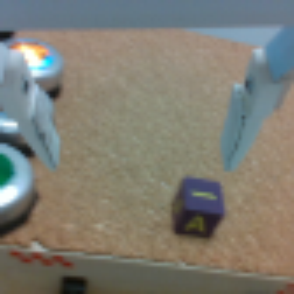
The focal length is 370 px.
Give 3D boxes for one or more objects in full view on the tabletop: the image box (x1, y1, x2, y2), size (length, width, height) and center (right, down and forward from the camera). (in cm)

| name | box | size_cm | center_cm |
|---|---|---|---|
| purple letter cube | [172, 178, 224, 238] | [3.7, 3.6, 3.5] | [4.2, 5.3, 31.8] |

